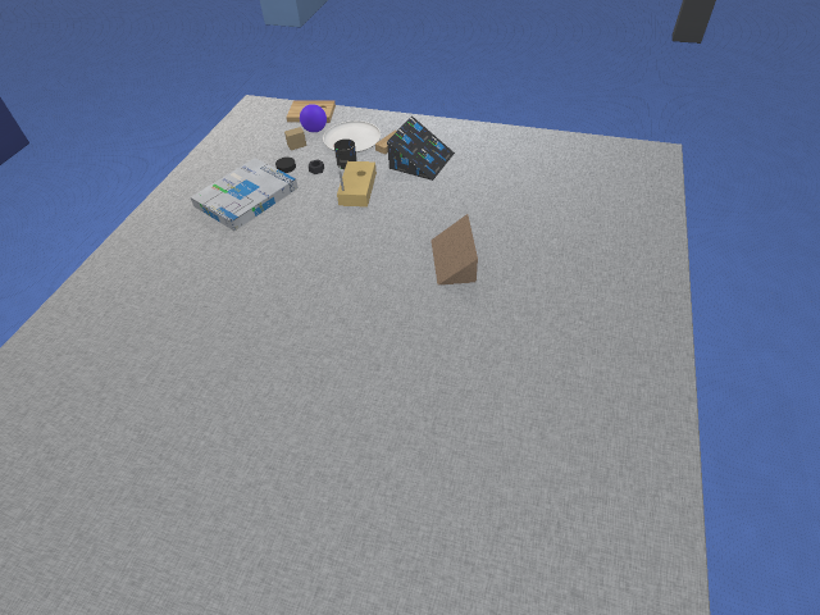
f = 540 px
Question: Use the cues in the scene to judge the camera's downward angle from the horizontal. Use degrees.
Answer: 49 deg

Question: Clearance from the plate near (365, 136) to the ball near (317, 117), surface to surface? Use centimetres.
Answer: 1.1cm

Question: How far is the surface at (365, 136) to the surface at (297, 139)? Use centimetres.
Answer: 16.5cm

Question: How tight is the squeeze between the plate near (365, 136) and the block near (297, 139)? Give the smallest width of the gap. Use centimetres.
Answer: 4.1cm

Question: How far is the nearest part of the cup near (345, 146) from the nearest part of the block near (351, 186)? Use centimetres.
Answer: 1.2cm

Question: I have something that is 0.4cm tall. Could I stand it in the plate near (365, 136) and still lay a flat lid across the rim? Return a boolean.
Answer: true

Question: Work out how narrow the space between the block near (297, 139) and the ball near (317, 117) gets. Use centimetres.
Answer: 1.8cm

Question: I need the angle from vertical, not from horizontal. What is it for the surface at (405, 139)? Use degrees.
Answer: 58 deg

